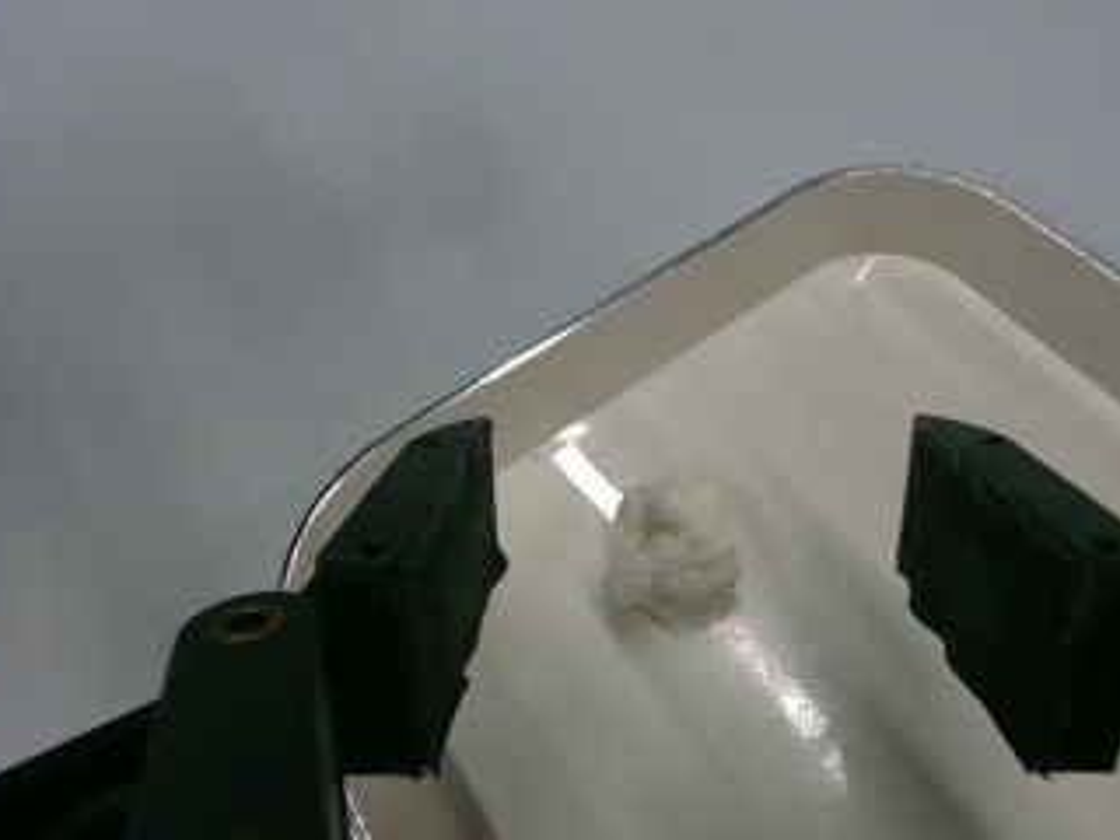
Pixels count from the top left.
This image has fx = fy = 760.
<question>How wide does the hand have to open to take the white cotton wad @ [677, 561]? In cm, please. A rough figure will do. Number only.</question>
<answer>2</answer>
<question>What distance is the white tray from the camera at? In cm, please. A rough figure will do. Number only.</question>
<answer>12</answer>
